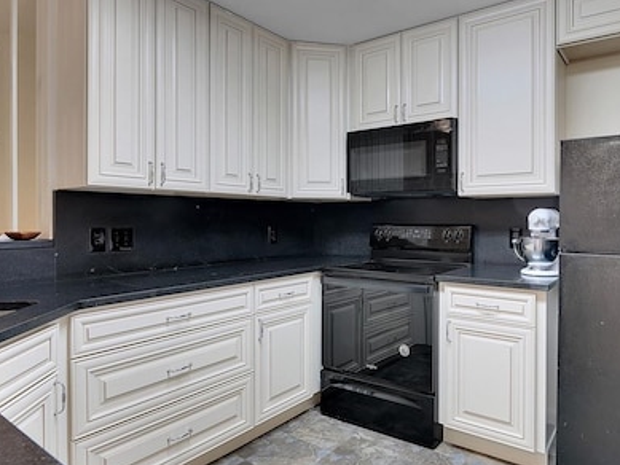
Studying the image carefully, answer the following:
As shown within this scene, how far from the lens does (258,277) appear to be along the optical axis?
7.49 ft

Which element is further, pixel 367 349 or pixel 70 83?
pixel 367 349

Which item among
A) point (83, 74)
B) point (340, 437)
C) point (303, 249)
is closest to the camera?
point (83, 74)

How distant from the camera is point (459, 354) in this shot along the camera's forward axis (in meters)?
2.12

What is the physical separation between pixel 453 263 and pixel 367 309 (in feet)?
1.98

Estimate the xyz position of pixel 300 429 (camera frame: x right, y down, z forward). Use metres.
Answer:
(-0.03, 1.04, 2.46)

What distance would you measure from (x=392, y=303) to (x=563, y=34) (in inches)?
61.2

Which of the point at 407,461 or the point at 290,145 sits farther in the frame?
the point at 290,145

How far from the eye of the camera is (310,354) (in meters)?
2.60

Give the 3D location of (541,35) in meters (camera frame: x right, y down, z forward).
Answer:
(1.14, -0.97, 2.08)

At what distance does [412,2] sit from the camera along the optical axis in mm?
2234

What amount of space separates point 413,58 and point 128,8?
1446 mm

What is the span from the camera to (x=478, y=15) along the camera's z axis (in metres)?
2.27

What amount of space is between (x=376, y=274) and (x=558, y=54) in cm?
144

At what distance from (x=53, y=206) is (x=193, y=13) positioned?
43.7 inches

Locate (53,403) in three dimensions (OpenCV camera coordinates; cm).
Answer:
(-82, 56, 163)

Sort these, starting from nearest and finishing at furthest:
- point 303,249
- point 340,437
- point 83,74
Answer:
1. point 83,74
2. point 340,437
3. point 303,249

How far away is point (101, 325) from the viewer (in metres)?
1.76

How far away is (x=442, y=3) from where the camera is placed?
7.32ft

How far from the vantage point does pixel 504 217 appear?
8.21 ft

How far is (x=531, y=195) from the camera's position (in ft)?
7.24

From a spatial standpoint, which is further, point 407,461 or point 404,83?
point 404,83

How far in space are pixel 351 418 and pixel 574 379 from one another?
1.23 meters
